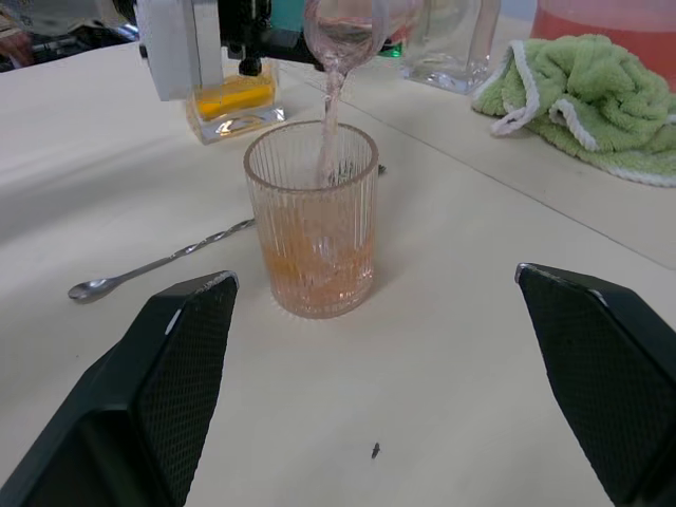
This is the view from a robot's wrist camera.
### So how far away from us is the thin pinkish stream at <333, 127> in this picture?
(1) 0.49 metres (2) 0.11 metres (3) 0.23 metres
3

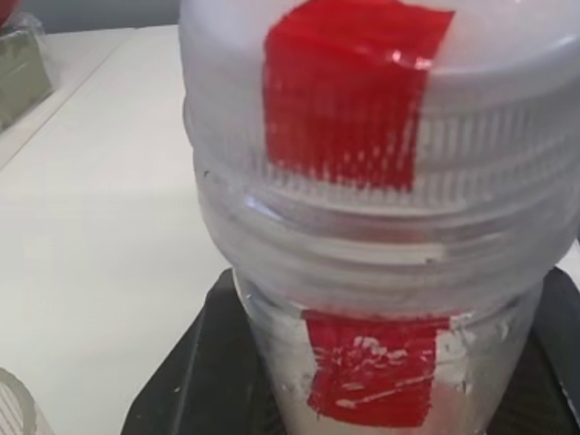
### So how far away from us is the point at <323, 432> in this picture?
(1) 0.02 metres (2) 0.01 metres (3) 0.03 metres (4) 0.06 metres
4

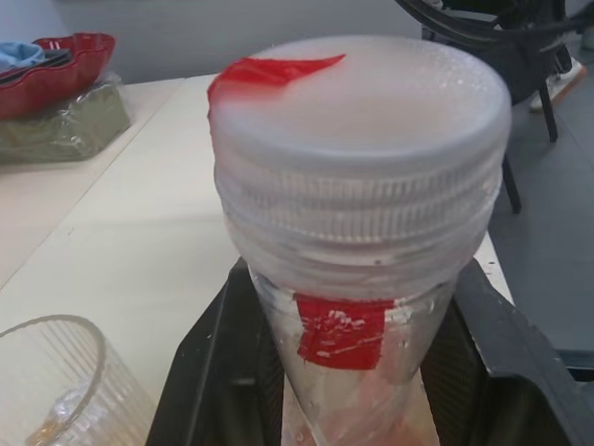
### So how far away from us is the point at <320, 364> in this picture?
(1) 0.02 metres (2) 0.06 metres (3) 0.03 metres
2

